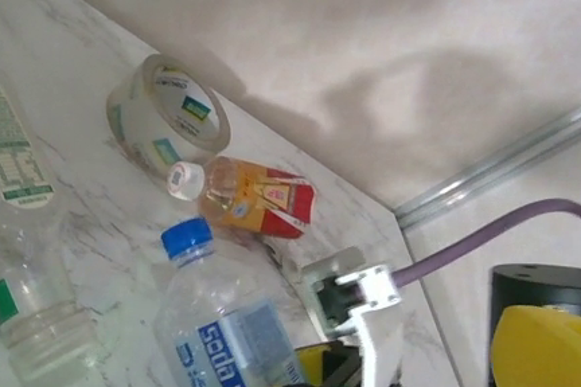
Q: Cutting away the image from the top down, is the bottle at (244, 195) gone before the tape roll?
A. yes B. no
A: B
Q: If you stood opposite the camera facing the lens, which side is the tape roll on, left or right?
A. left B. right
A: B
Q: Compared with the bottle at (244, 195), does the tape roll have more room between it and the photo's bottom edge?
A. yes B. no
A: A
